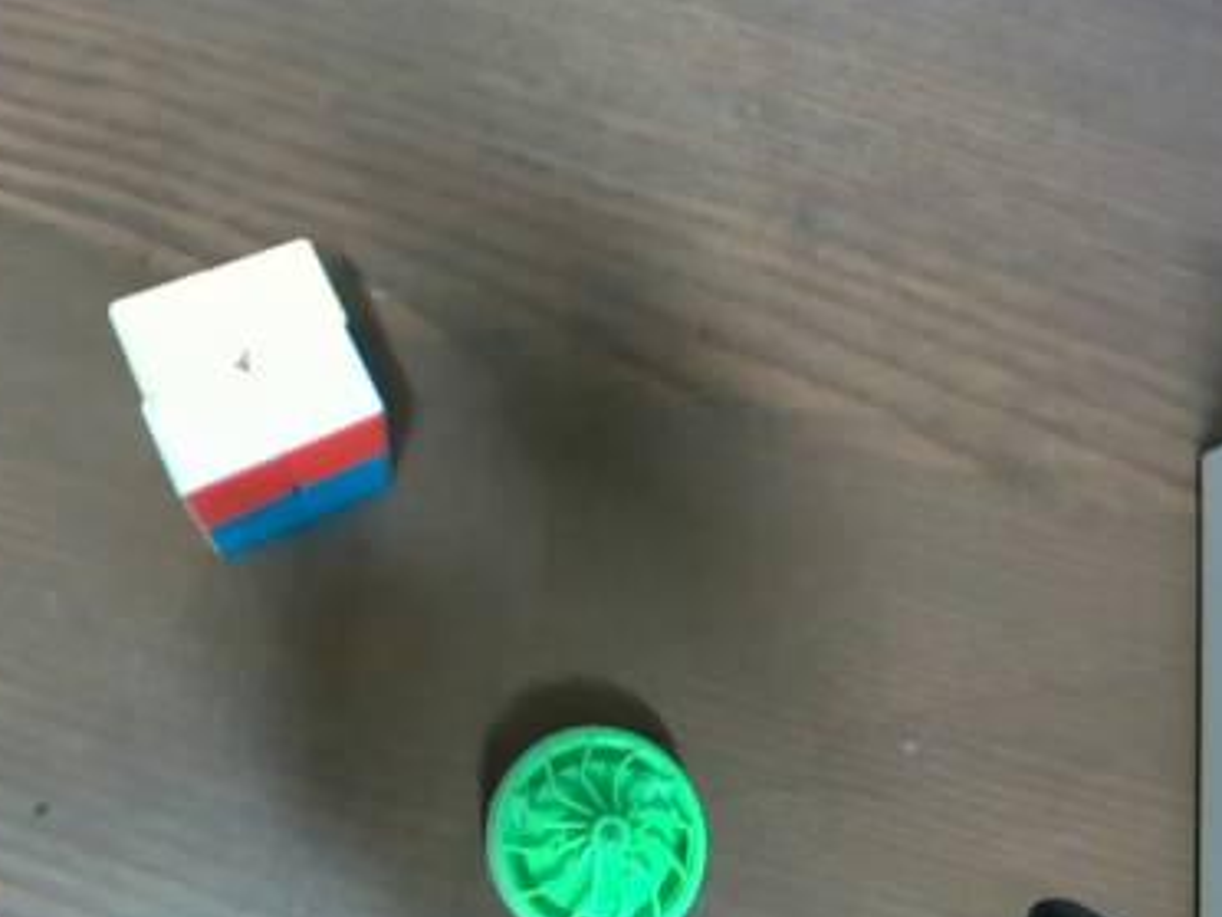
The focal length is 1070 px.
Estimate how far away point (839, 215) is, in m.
0.328
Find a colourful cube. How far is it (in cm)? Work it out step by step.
Position in the image: (261, 399)
Endpoints: (204, 274), (310, 518)
Apparent size = √((310 − 204)² + (518 − 274)²) = 266 px
True size ≈ 6.4 cm
Depth = focal length × true size ÷ apparent size = 1070 × 6.4 ÷ 266 = 25.7 cm
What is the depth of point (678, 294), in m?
0.315
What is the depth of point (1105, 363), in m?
0.323
